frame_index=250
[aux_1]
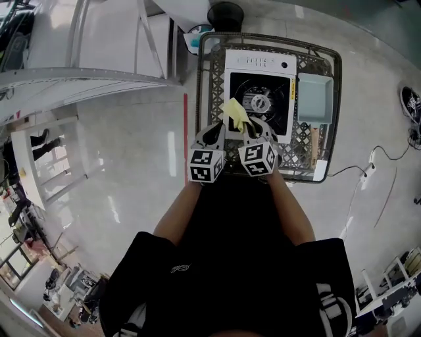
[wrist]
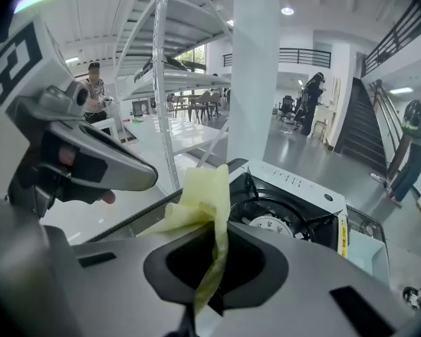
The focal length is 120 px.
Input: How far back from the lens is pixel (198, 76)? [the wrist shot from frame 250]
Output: Depth: 555mm.
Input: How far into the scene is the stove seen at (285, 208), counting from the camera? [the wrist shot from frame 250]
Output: Maybe 165mm.
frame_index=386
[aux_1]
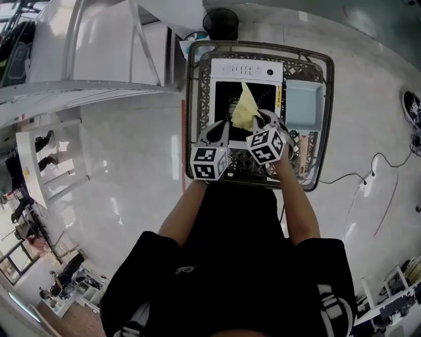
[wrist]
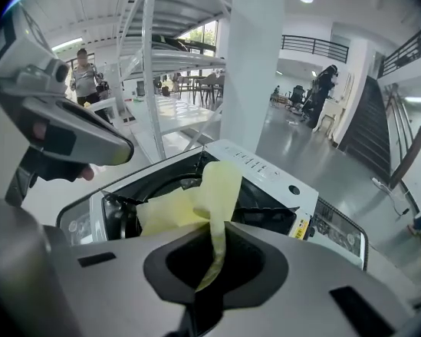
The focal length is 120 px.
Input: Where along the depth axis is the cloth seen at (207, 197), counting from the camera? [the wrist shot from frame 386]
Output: It's roughly 110mm from the lens.
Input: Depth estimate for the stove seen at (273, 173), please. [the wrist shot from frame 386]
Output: 202mm.
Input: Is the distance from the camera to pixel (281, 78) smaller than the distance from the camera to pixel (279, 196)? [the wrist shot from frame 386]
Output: No.
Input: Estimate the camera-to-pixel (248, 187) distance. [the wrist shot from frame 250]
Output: Maybe 215mm.
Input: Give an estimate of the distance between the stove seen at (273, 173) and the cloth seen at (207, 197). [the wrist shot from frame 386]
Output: Roughly 154mm.
